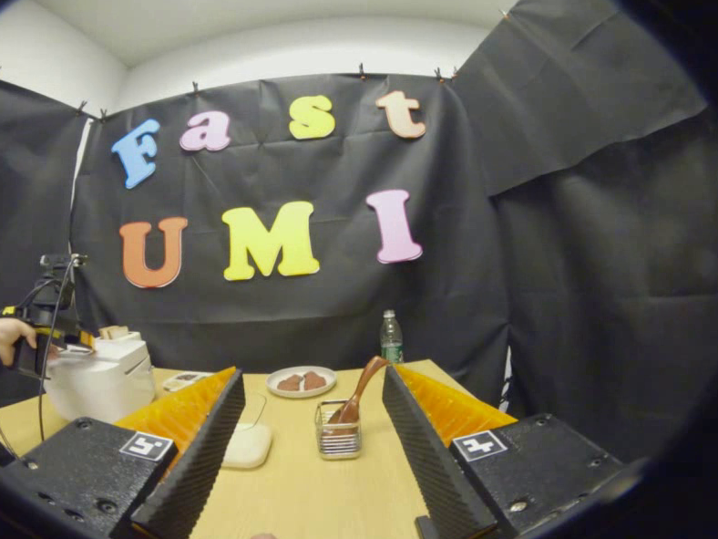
farthest of point [290, 284] and point [64, 307]: Point [290, 284].
point [305, 461] z distance from camera: 396 millimetres.
camera depth of point [357, 218]: 1059 millimetres.
point [491, 179] depth from viewpoint: 1062 millimetres.
